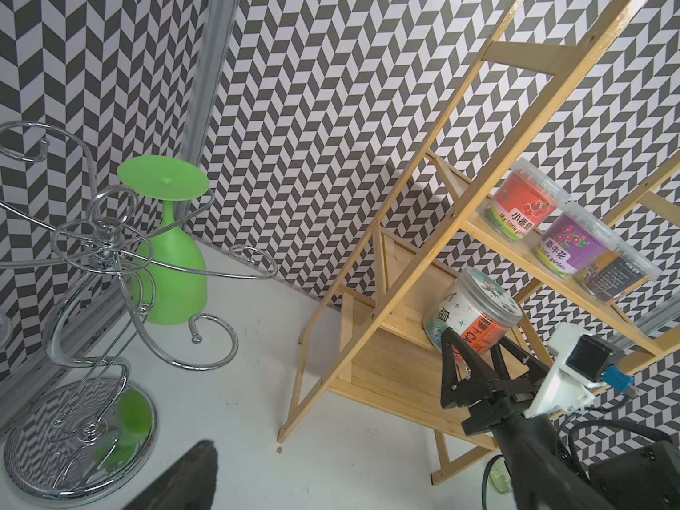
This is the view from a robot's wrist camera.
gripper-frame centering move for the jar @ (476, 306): 14.7 centimeters right; 10.0 centimeters down
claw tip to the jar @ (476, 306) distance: 29.6 centimeters
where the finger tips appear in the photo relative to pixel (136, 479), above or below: above
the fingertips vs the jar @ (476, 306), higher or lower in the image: lower
